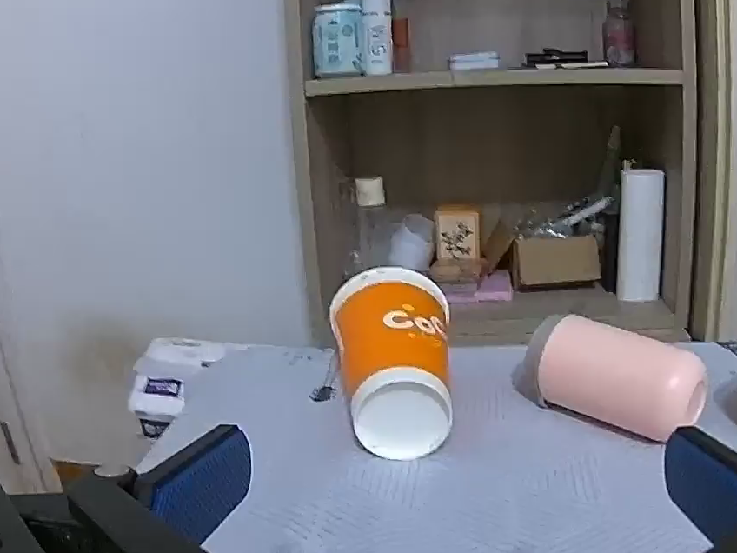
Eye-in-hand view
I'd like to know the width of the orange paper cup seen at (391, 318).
about 7.0cm
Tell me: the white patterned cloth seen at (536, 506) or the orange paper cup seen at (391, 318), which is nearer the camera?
the white patterned cloth
